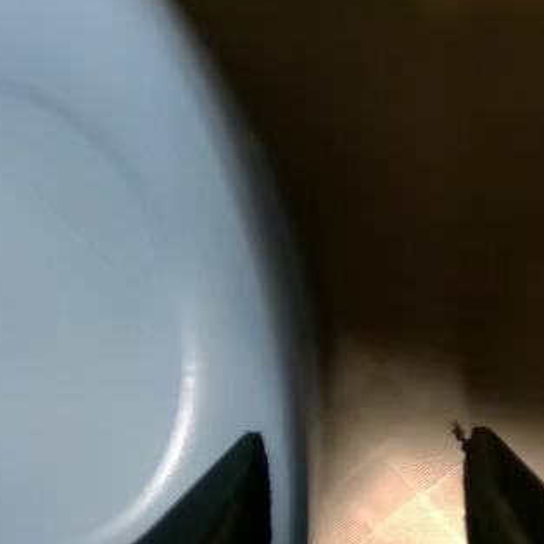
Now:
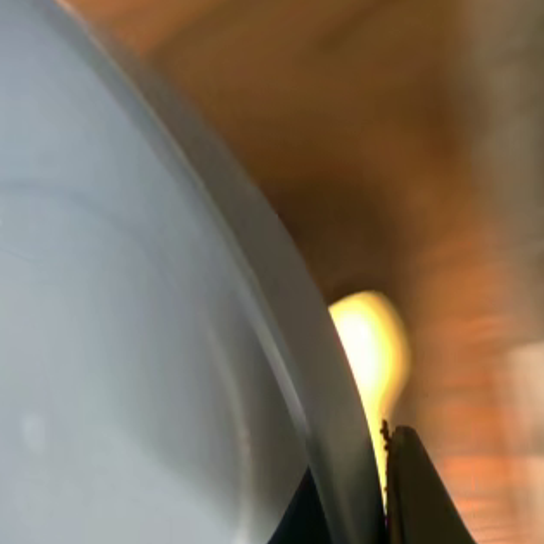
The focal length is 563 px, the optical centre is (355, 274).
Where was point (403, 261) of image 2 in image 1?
out of view
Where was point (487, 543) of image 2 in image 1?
out of view
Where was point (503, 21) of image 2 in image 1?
out of view
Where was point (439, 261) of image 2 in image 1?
out of view
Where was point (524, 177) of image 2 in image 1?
out of view
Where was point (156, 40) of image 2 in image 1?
out of view
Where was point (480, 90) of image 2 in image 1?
out of view
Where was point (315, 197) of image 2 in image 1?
out of view
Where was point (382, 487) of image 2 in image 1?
on the gripper
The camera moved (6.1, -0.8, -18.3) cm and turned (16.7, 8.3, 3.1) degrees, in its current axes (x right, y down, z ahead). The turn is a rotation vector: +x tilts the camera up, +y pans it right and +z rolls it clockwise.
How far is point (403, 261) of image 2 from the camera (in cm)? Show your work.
In image 1: out of view, so can't triangulate
Estimated depth ~ 28.0 cm
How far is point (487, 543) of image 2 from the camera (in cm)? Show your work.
In image 1: out of view, so can't triangulate
Estimated depth ~ 25.9 cm
